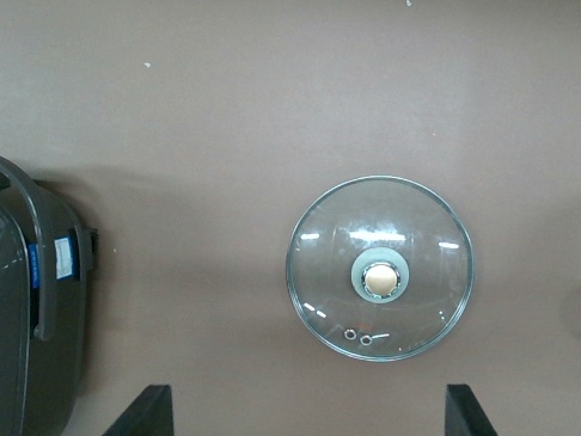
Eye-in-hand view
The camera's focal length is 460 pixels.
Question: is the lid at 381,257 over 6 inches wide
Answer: Yes

